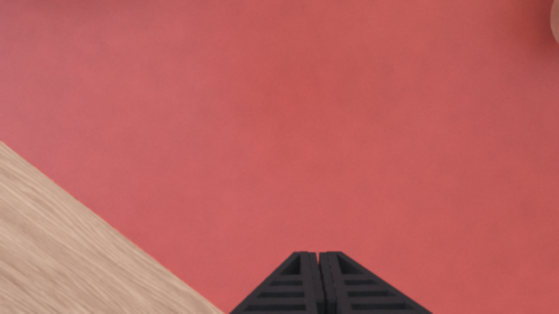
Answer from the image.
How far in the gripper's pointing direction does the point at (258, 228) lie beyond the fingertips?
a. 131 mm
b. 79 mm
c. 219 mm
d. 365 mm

b

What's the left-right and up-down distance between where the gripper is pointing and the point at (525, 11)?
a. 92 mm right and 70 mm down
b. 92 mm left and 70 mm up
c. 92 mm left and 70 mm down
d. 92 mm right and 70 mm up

d

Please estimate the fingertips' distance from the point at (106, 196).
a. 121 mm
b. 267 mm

a

